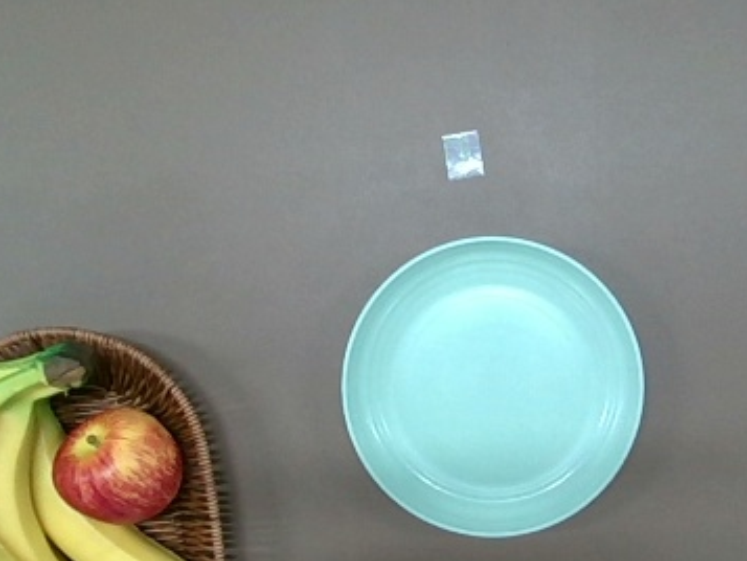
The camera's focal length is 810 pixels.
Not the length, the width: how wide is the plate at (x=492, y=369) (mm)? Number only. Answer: 197
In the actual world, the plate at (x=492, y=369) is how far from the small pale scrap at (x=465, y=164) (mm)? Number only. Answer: 138
